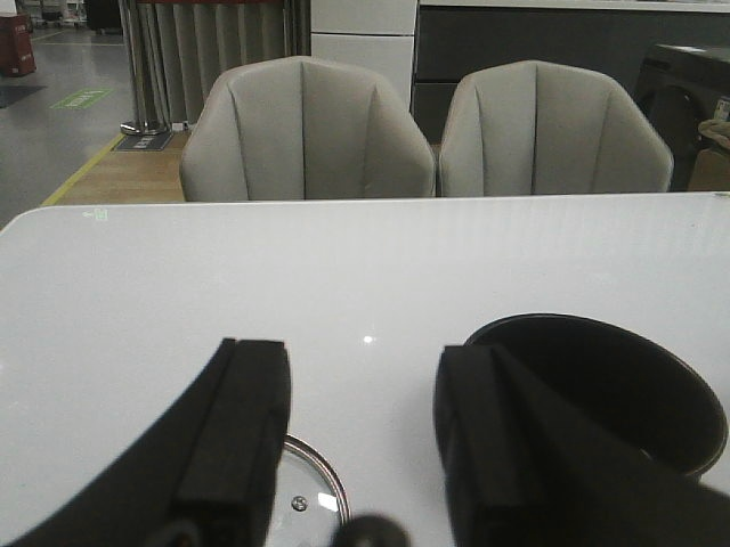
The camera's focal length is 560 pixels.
The 3D distance between the spot at pixel x=200, y=422 and the spot at pixel x=110, y=382 comes to 48.0 centimetres.
The 3D distance between the spot at pixel x=43, y=398 and the spot at pixel x=2, y=468 comes to 7.6 centimetres.
The 3D distance between the spot at pixel x=340, y=155 and the spot at pixel x=383, y=275 comes to 51.9 centimetres.
Relative to the camera, the spot at pixel x=200, y=422 sits at a depth of 8.1 centimetres.
